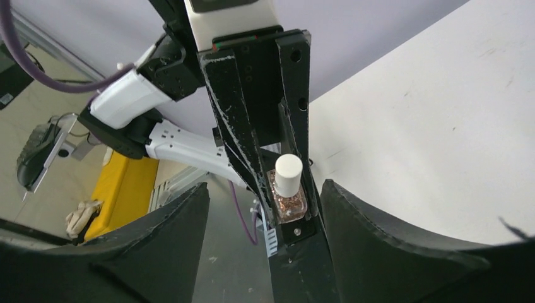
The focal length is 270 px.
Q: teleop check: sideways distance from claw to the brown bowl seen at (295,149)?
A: Not in this picture
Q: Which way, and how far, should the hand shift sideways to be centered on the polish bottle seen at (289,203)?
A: 1.5 cm to the right
